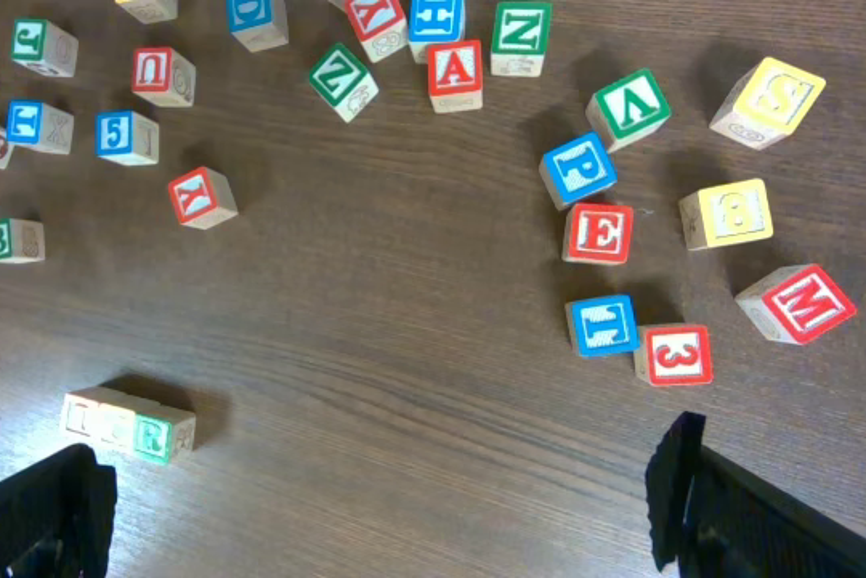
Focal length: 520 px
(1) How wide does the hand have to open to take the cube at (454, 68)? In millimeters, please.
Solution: That'd be about 30 millimeters.
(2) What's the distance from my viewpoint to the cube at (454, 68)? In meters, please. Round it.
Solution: Maybe 0.30 meters.
